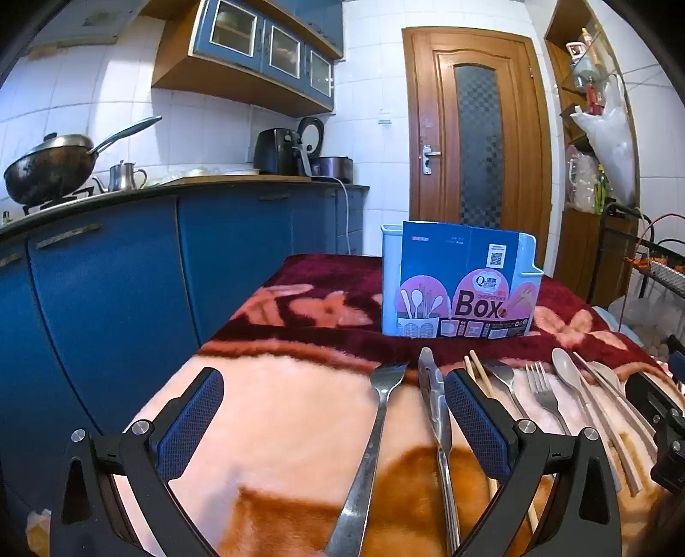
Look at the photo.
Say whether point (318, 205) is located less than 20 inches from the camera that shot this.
no

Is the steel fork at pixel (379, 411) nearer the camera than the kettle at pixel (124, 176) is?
yes

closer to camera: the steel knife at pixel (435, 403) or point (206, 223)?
the steel knife at pixel (435, 403)

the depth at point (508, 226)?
48.9 inches

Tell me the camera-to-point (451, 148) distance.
48.2 inches

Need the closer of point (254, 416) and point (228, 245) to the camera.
point (254, 416)

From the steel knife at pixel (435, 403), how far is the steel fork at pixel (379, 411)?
1.7 inches

